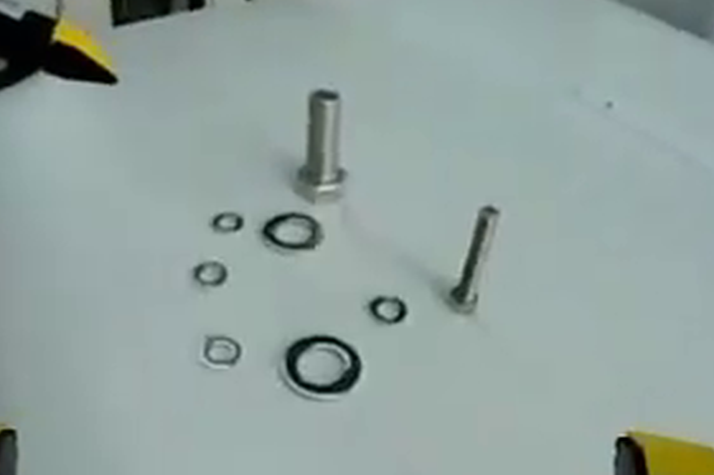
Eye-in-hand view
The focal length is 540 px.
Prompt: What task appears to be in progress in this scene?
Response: Sorting or assembling small hardware

Prompt: Width of the washers near (321, 367) greater than 17 millimetres?
Response: Yes

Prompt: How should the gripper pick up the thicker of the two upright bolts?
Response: Close the jaws gently around the upright shaft and lift it straight up so that it does not tip over.

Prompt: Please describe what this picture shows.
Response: Two metal bolts stand upright on their heads on a pale surface among several small metal rings, with yellow and black parts visible at the edges of the view.

